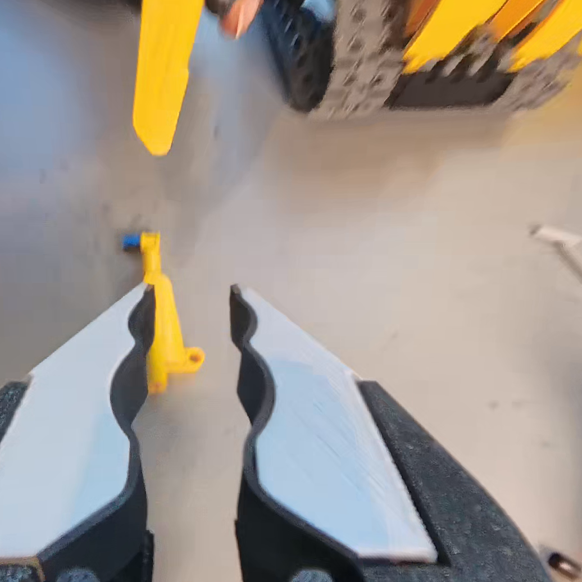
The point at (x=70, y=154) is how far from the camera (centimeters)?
20.7 centimeters.

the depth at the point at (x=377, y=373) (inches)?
8.4 inches.

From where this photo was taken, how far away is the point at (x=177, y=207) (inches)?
8.5 inches.

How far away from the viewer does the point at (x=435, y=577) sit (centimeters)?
6.2 centimeters.

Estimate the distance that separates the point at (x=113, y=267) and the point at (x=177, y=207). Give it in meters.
0.045 meters.

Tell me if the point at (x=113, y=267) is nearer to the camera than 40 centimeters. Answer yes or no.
Yes.

